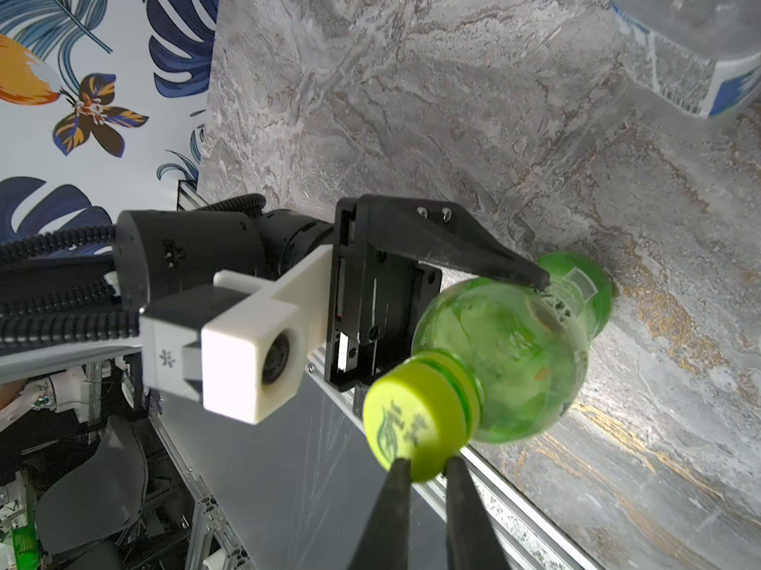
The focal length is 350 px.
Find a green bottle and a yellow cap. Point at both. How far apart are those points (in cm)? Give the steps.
Green bottle: pixel (488, 383), depth ≈ 11.8 cm
Yellow cap: pixel (423, 402), depth ≈ 9.6 cm
Gap in the image plane ≈ 2.2 cm
Depth gap = 11.8 − 9.6 = 2.2 cm
Straight-line distance = √(gap in the image plane² + depth gap²) = √(2.2² + 2.2²) = 3.1 cm
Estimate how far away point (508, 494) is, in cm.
32.7
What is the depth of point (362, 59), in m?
0.375
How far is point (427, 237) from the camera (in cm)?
15.7
